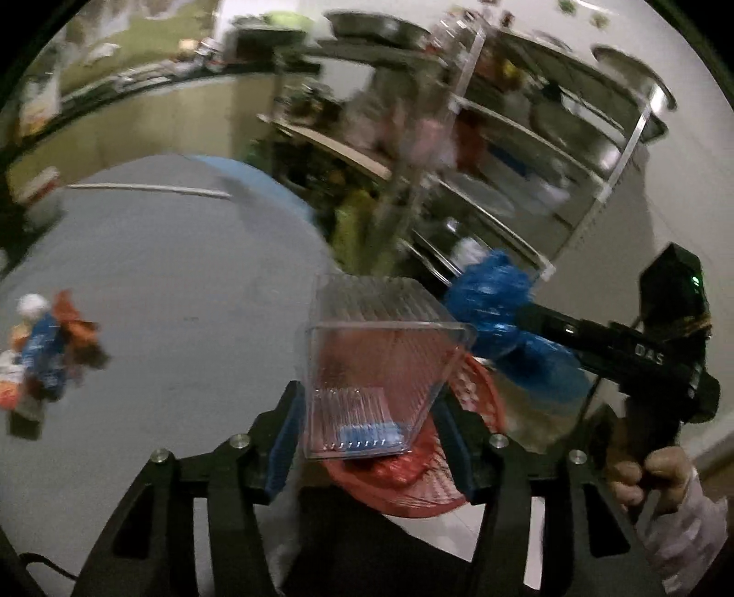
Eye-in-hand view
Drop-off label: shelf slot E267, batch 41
Camera-wise, point (340, 194) or point (574, 137), which is closer? -> point (574, 137)
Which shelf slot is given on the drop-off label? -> E267
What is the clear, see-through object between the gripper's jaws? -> A clear plastic container
how about point (224, 426), is it farther than 0.08 meters from the camera
Yes or no? -> Yes.
Let me know the depth of the round grey table at (175, 294). (in metres) Digits only. -> 0.257
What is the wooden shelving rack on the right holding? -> The rack on the right looks like metal rather than wood, and it holds metal bowls and other kitchen items.
How much distance lies between point (301, 503) and the round grey table at (175, 294), point to point (metres)? Digits only. -> 0.252
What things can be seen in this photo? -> Table, clear container, basket, plastic bags, shelves with metal bowls, gripper, hand
